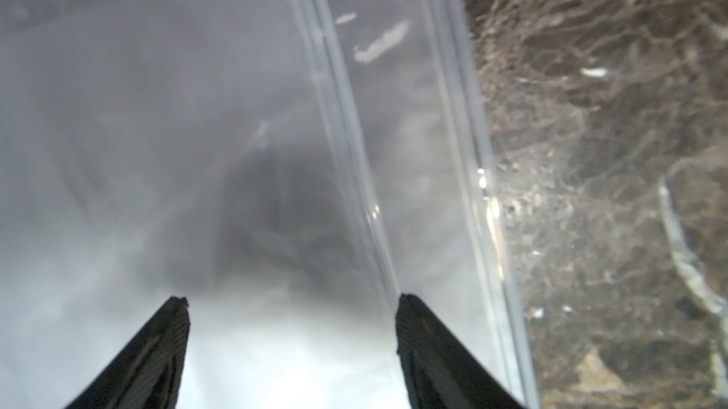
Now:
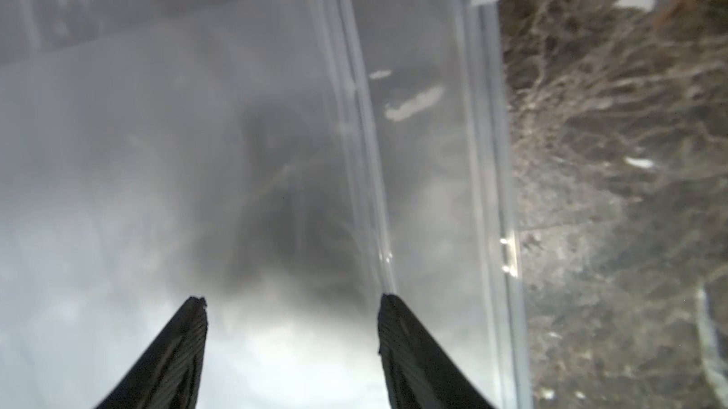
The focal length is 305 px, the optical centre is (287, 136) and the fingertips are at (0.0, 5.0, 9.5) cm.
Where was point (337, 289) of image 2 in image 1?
[326, 241]
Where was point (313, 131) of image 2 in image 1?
[286, 84]
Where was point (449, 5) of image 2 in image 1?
out of view
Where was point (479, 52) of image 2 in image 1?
out of view
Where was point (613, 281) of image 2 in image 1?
[584, 191]
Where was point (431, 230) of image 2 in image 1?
[411, 167]
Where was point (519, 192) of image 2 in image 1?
[489, 117]
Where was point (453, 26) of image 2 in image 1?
out of view
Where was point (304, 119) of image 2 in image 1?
[276, 73]
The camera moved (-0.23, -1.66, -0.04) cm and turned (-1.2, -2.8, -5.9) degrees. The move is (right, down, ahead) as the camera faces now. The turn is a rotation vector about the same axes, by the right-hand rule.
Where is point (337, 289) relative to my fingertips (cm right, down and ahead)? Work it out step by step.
In image 1: (326, 241)
Lens distortion: small
Corrected for the turn = (326, 241) rotated by (1.2, 2.8, 5.9) degrees = (330, 239)
Shift in y = 239 - 289 = -50 px
Pixels from centre = 239 - 136 = 103 px
Depth = (focal length * move down - pixels from centre * move ahead) / shift = (305 * (-1.66) - 103 * (-0.04)) / (-50) = (-506.3 - (-4.12)) / (-50) = -502.18 / (-50) = 10.0 cm
Right of the camera: about 1.7 cm
Down from the camera: about 4.7 cm
Offset = (right, down, depth) - fingertips = (1.7, 4.7, 10.0) - (0.0, 5.0, 9.5) = (1.7, -0.3, 0.5) cm
Between the fingers? maybe
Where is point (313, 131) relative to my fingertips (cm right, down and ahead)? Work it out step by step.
In image 1: (286, 84)
Lens distortion: small
Corrected for the turn = (286, 84) rotated by (1.2, 2.8, 5.9) degrees = (307, 78)
Shift in y = 78 - 131 = -53 px
Pixels from centre = 78 - 136 = -58 px
Depth = (focal length * move down - pixels from centre * move ahead) / shift = (305 * (-1.66) - (-58) * (-0.04)) / (-53) = (-506.3 - 2.32) / (-53) = -508.62 / (-53) = 9.6 cm
Right of the camera = (x - centre x) * depth / focal length = (313 - 287) * 9.6 / 305 = 0.8 cm
Down from the camera = (y - centre y) * depth / focal length = (131 - 136) * 9.6 / 305 = -0.2 cm
Offset = (right, down, depth) - fingertips = (0.8, -0.2, 9.6) - (0.0, 5.0, 9.5) = (0.8, -5.2, 0.1) cm
Between the fingers? no
